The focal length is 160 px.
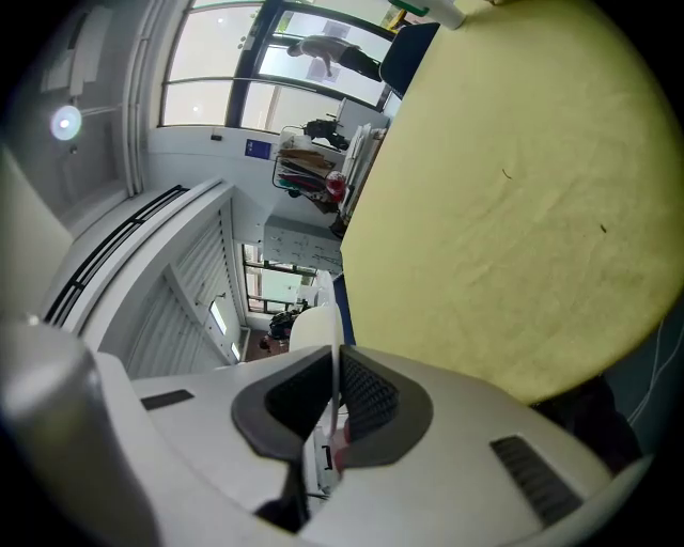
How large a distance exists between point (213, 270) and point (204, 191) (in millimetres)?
1703

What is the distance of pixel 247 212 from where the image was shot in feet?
9.866

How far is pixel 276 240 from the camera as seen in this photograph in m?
3.099

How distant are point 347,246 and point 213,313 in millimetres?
3170

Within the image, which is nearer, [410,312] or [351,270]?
[410,312]

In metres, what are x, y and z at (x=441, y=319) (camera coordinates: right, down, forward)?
(0.143, 0.069, 0.200)

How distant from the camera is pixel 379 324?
1.120ft

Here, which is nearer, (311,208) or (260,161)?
(260,161)

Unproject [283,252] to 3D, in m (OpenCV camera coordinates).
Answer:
(-1.191, -0.385, 3.307)

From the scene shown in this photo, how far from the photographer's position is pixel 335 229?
2354mm

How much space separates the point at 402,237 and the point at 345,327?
0.358 metres

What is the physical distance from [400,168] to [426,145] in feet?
0.307

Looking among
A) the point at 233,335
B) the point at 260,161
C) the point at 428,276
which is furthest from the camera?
the point at 233,335

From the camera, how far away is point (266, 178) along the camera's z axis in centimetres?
260.9

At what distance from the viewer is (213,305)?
2.485 m

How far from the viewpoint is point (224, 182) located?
8.212 ft

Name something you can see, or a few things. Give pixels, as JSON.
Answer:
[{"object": "thin white plate", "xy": [317, 323]}]

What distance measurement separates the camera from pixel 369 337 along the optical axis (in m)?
0.371
